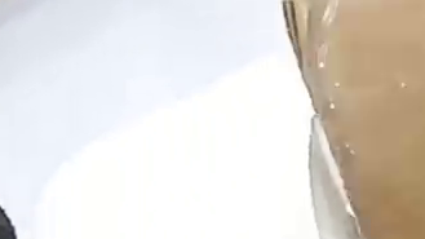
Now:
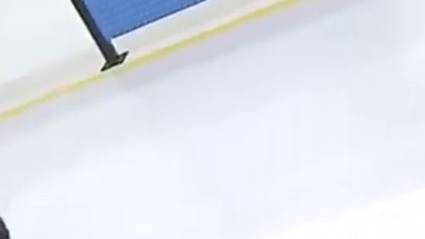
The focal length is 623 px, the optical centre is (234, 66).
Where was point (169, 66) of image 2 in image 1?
out of view
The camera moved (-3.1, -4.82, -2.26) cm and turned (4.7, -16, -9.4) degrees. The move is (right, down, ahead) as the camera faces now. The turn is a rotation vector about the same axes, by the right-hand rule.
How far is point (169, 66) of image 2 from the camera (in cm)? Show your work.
Same point in image 1: out of view, so can't triangulate
Depth ≈ 299.2 cm
